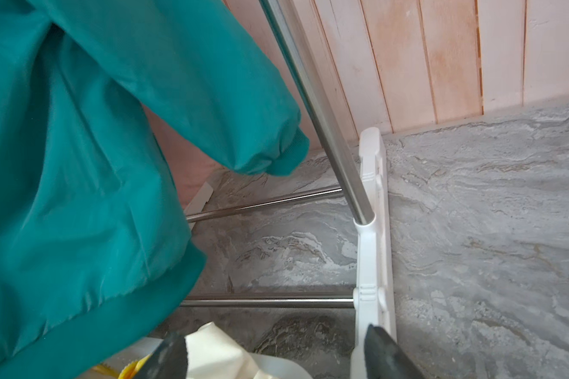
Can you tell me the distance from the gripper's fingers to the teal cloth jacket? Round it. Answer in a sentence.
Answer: Distance is 19 cm.
